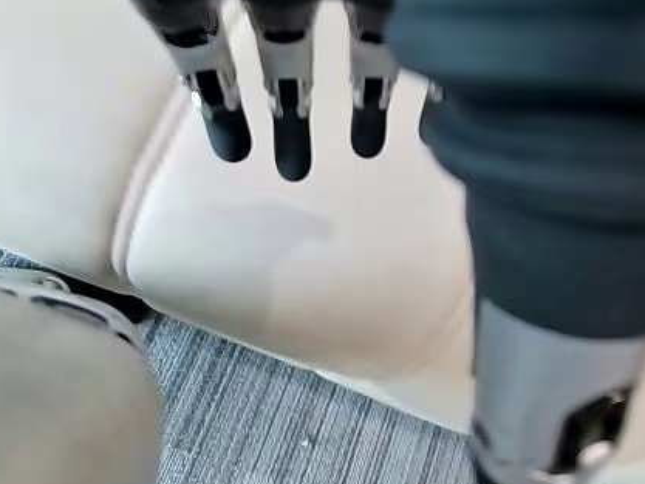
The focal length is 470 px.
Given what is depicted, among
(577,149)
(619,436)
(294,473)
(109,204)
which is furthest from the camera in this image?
(294,473)

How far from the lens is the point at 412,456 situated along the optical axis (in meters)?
0.622

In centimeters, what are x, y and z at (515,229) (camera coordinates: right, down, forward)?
(2.7, -0.2, 6.4)

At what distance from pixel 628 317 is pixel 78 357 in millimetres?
140

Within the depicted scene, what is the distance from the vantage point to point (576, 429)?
7.4 cm

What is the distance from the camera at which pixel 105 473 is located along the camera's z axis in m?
0.124

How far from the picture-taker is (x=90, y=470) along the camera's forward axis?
121mm

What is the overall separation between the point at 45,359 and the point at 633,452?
1.163ft

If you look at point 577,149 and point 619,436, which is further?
point 619,436

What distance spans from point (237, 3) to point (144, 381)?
0.593 feet

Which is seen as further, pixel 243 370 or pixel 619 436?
pixel 243 370

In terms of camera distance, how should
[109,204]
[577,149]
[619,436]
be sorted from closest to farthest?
[577,149], [619,436], [109,204]

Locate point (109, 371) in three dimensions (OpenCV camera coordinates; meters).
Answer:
(-0.064, 0.039, 0.143)

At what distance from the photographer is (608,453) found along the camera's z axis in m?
0.080

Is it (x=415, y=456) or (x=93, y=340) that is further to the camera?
(x=415, y=456)

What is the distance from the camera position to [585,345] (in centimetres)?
6.6

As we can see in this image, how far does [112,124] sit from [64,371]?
137 mm

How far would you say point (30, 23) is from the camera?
21.9 centimetres

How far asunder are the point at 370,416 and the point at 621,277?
1.990 feet

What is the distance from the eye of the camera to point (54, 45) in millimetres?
222

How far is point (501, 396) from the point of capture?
7.7cm

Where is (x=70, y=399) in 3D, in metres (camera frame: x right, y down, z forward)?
(-0.067, 0.042, 0.128)

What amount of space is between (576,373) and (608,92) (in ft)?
0.133
